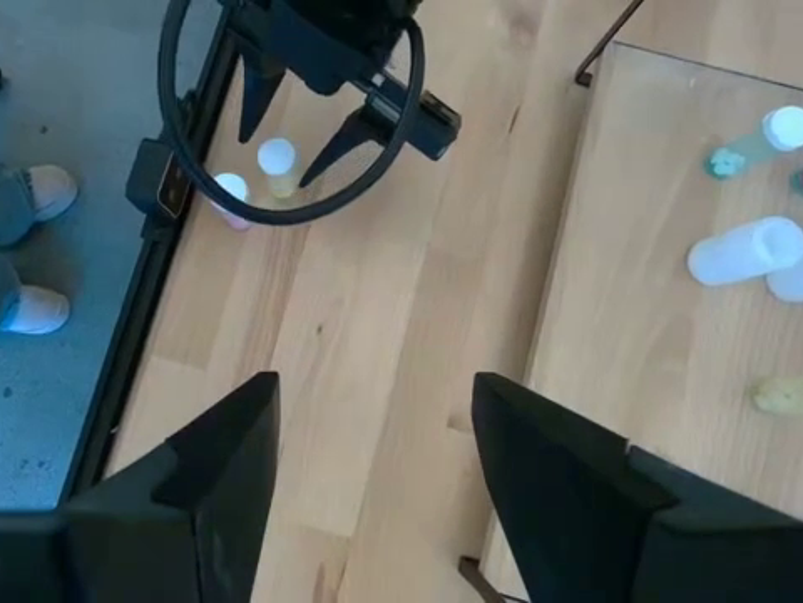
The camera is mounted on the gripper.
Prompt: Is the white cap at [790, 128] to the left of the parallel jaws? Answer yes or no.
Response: No.

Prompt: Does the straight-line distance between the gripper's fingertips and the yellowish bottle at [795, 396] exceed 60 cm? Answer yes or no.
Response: No.

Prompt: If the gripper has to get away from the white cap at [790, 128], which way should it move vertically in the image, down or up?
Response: Down.

